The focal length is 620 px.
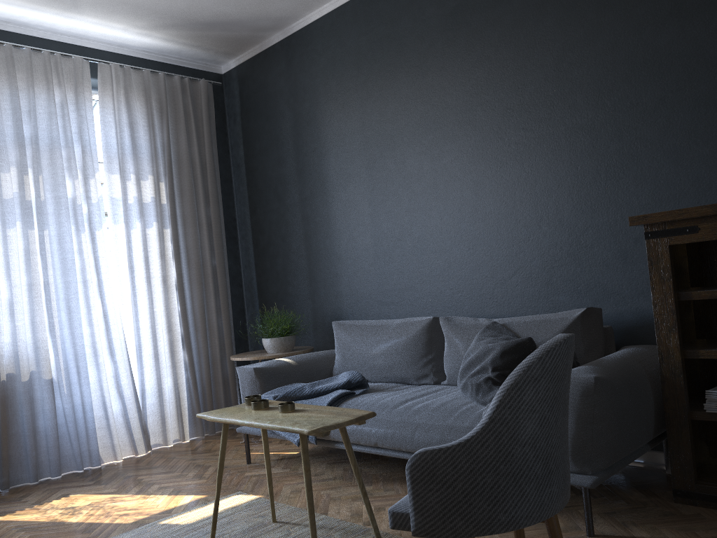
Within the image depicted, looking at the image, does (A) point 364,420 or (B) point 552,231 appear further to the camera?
(B) point 552,231

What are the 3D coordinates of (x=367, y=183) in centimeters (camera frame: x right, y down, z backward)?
(6, -64, -419)

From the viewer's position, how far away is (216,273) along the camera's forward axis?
4.92 meters

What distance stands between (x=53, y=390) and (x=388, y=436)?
2.35m

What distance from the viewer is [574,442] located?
228 cm

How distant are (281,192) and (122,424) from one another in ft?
6.71

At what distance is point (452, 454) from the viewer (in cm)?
152

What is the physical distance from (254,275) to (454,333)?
7.72 feet

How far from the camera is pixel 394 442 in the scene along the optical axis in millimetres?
2835

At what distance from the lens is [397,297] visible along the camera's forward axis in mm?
4068

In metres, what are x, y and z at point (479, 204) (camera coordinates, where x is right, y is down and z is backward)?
(0.70, -0.43, -3.58)

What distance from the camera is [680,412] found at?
247cm

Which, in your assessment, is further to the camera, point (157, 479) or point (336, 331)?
point (336, 331)

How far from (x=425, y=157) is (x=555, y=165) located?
87cm

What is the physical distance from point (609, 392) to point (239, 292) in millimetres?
3571

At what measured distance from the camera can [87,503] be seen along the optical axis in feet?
10.9

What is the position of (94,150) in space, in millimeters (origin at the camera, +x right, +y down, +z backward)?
(-1839, -897, -4330)

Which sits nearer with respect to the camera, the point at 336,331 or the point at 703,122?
the point at 703,122

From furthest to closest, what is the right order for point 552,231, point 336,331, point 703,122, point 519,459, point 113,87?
point 113,87
point 336,331
point 552,231
point 703,122
point 519,459

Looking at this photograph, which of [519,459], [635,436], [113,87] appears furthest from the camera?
[113,87]

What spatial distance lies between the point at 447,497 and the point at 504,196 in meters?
2.26

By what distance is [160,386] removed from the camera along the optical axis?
448 cm

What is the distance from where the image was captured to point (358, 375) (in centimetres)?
342
